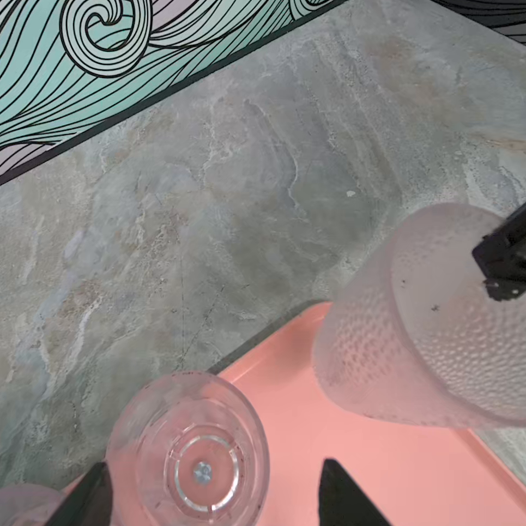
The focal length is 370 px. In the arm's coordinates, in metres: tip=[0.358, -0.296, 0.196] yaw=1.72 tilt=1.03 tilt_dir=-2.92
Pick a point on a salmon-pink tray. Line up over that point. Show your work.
Salmon-pink tray: pixel (457, 505)
Spot straight below the gripper: (245, 494)
Error right in the image ≈ 0.138 m
Error up in the image ≈ -0.006 m
Image right, in the arm's axes = (cos(yaw), sin(yaw)) = (cos(1.72), sin(1.72)) = (-0.149, 0.989)
Image up, in the arm's axes = (-sin(yaw), cos(yaw)) = (-0.989, -0.149)
Move = error right * image right + error up * image up = 0.138 * (-0.149, 0.989) + (-0.006) * (-0.989, -0.149) = (-0.015, 0.137) m
New position = tip + move = (0.358, -0.296) + (-0.015, 0.137) = (0.343, -0.159) m
Distance to move = sqrt((-0.015)^2 + 0.137^2) = 0.138 m
Lined up to begin with (within 0.02 m)? 0.138 >= 0.02, so no
